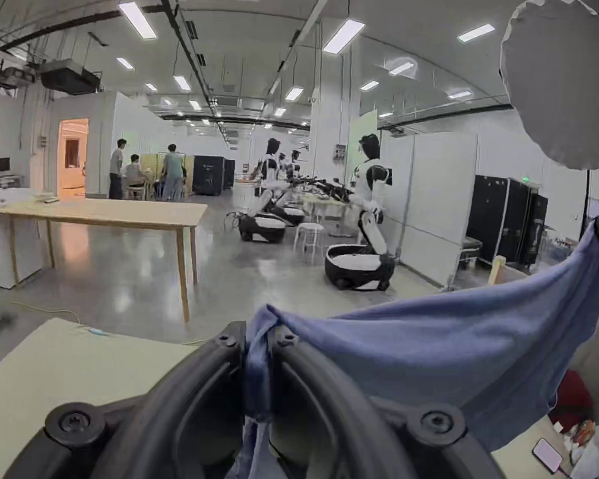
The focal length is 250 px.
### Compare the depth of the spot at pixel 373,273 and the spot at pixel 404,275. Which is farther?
spot at pixel 404,275

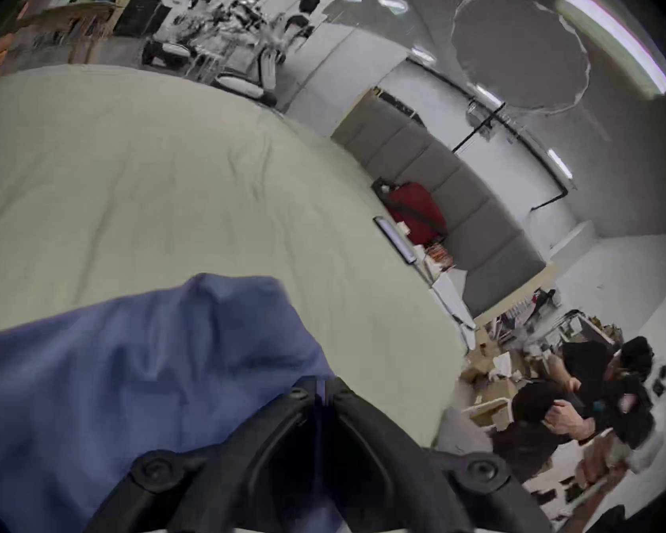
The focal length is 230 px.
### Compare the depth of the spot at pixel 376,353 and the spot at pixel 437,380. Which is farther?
spot at pixel 437,380

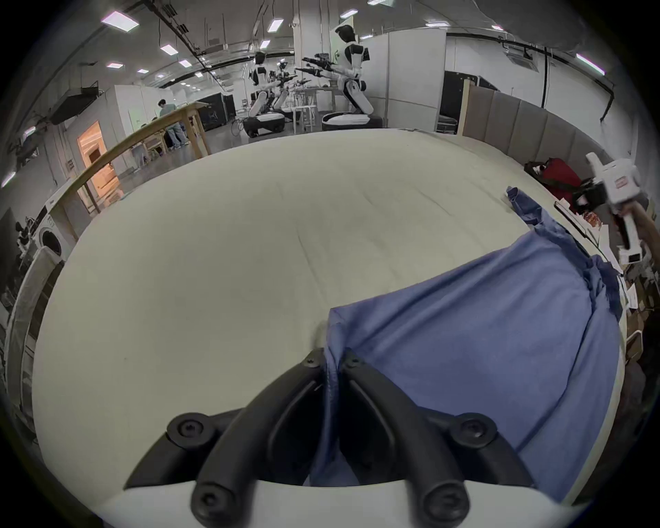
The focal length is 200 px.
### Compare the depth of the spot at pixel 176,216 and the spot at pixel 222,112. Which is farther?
spot at pixel 222,112

